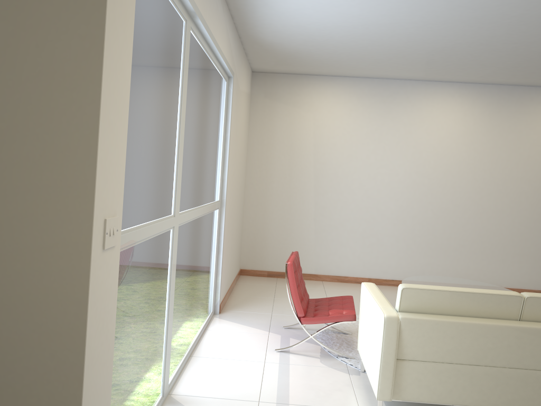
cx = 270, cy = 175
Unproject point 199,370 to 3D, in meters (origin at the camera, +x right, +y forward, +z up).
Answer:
(-0.57, 3.72, -1.55)

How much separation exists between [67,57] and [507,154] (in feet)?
23.2

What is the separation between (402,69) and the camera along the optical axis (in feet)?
21.7

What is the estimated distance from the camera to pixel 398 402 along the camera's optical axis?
3380mm

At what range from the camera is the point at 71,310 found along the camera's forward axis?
1503 mm

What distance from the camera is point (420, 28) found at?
483 cm

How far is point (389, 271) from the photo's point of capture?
7.22 metres

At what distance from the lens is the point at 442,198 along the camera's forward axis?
7.19m

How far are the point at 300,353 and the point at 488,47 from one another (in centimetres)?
394

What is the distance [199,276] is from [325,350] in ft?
4.41

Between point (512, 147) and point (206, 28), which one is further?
point (512, 147)

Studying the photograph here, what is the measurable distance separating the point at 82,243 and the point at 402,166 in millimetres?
6305

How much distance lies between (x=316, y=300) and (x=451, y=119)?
3949mm

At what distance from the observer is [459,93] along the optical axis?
23.6 ft

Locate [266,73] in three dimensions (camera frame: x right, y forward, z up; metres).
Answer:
(-0.06, 7.32, 1.60)

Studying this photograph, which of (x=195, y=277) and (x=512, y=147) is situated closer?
(x=195, y=277)

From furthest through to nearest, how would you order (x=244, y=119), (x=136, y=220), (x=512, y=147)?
(x=512, y=147), (x=244, y=119), (x=136, y=220)

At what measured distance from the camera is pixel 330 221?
7.26 metres

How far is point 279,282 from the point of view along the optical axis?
7.01 meters

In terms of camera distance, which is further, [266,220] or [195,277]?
[266,220]

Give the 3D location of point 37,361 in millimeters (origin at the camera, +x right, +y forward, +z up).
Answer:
(-750, 1507, -599)

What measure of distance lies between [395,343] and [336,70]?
4.71 meters

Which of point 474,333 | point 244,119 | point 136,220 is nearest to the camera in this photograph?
point 136,220
